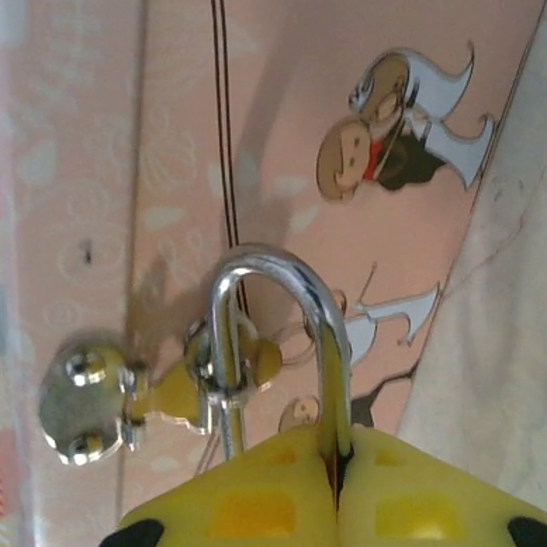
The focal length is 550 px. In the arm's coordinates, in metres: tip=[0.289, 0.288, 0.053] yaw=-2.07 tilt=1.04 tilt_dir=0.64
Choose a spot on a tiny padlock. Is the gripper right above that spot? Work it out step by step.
Tiny padlock: pixel (265, 256)
Spot straight below the gripper: (498, 407)
Gap right in the image ≈ 0.005 m (measured in the arm's xy plane; from this camera angle, the point appears left of the landing spot)
Gap up in the image ≈ 0.036 m
Image right, in the arm's axes = (cos(yaw), sin(yaw)) = (cos(-2.07), sin(-2.07)) = (-0.479, -0.878)
Image up, in the arm's axes = (-sin(yaw), cos(yaw)) = (0.878, -0.479)
Move = gap right * image right + gap up * image up = 0.005 * (-0.479, -0.878) + 0.036 * (0.878, -0.479) = (0.029, -0.022) m
New position = tip + move = (0.289, 0.288) + (0.029, -0.022) = (0.318, 0.266) m
Distance to move = sqrt(0.029^2 + (-0.022)^2) = 0.036 m
Lined up (within 0.02 m)? 0.036 >= 0.02, so no
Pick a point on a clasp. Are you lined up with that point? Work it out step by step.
Clasp: pixel (93, 397)
Spot straight below the gripper: (498, 407)
Gap right in the image ≈ -0.015 m
Gap up in the image ≈ 0.013 m
Image right, in the arm's axes = (cos(yaw), sin(yaw)) = (cos(-2.07), sin(-2.07)) = (-0.479, -0.878)
Image up, in the arm's axes = (-sin(yaw), cos(yaw)) = (0.878, -0.479)
Move = gap right * image right + gap up * image up = -0.015 * (-0.479, -0.878) + 0.013 * (0.878, -0.479) = (0.019, 0.007) m
New position = tip + move = (0.289, 0.288) + (0.019, 0.007) = (0.308, 0.295) m
Distance to move = sqrt(0.019^2 + 0.007^2) = 0.02025 m
Lined up (within 0.02 m)? 0.02025 >= 0.02, so no
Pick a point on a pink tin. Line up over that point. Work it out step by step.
Pink tin: pixel (304, 52)
Spot straight below the gripper: (498, 407)
Gap right in the image ≈ 0.005 m (measured in the arm's xy plane; from this camera angle, the point appears left of the landing spot)
Gap up in the image ≈ 0.064 m
Image right, in the arm's axes = (cos(yaw), sin(yaw)) = (cos(-2.07), sin(-2.07)) = (-0.479, -0.878)
Image up, in the arm's axes = (-sin(yaw), cos(yaw)) = (0.878, -0.479)
Move = gap right * image right + gap up * image up = 0.005 * (-0.479, -0.878) + 0.064 * (0.878, -0.479) = (0.054, -0.035) m
New position = tip + move = (0.289, 0.288) + (0.054, -0.035) = (0.343, 0.253) m
Distance to move = sqrt(0.054^2 + (-0.035)^2) = 0.064 m
Lined up before moving (within 0.02 m)? 0.064 >= 0.02, so no
